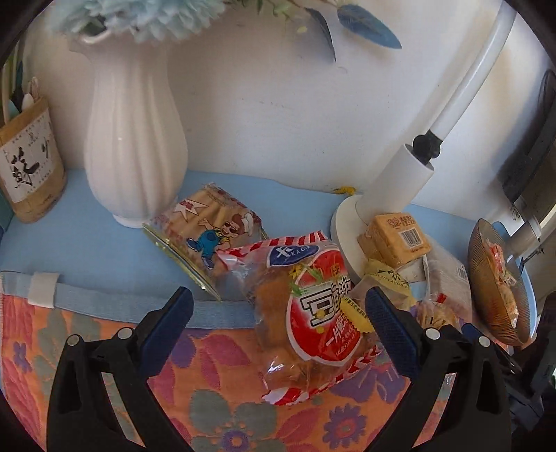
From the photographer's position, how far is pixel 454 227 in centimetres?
37.8

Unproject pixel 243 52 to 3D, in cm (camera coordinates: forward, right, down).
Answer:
(14.0, -3.1, -15.5)

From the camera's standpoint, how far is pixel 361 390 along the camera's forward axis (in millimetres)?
128

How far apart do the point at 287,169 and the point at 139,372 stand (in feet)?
0.820

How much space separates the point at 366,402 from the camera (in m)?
0.121

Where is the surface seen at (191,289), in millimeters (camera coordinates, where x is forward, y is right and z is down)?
(147, -65, 46)

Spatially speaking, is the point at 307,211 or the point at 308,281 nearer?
the point at 308,281

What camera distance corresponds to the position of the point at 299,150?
240mm

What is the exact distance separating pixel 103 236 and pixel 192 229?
0.332 ft

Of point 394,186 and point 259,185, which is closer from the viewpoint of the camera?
point 394,186

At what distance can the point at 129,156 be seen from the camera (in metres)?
0.108

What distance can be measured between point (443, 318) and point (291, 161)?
0.798ft

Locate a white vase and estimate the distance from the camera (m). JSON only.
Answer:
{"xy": [132, 139], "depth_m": 0.103}

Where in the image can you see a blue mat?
(87, 243)

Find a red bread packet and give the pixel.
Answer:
[313,313]

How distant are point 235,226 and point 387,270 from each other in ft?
0.424

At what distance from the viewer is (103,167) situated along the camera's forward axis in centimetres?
10.4

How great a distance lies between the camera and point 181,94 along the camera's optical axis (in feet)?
0.528

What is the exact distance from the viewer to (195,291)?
14.7 cm

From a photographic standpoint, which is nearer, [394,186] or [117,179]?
[117,179]
